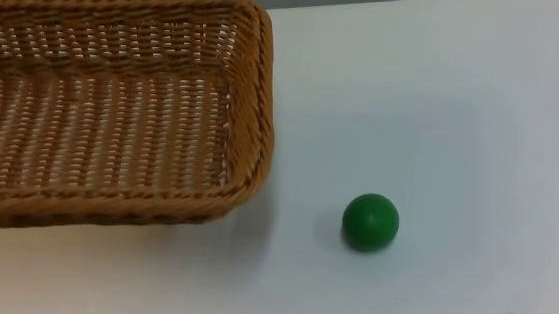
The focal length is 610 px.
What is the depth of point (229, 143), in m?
0.527
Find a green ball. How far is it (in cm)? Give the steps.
Location: (370, 217)
Endpoints: (342, 222), (398, 222)
Span in pixels = 398 − 342 = 56 px
Real span ≈ 4.2 cm
Depth = focal length × real span / span in pixels = 610 × 4.2 / 56 = 45.8 cm
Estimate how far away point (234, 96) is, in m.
0.556
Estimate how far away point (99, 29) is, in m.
0.575
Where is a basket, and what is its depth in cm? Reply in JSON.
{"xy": [106, 110], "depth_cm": 59.2}
